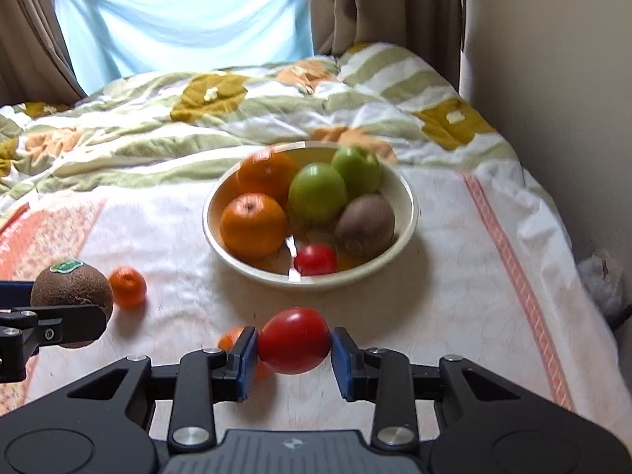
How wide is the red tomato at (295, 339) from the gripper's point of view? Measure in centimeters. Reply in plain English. That'd be about 2.9 cm.
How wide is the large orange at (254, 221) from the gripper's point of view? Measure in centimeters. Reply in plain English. That'd be about 5.8 cm.
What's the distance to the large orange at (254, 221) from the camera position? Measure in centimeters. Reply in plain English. 28.9 cm, roughly.
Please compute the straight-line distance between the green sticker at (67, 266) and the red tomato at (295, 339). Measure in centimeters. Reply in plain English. Looks like 13.5 cm.
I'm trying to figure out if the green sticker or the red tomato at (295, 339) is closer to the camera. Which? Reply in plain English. That would be the red tomato.
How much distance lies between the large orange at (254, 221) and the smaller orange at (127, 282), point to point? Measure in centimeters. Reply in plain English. 12.4 cm
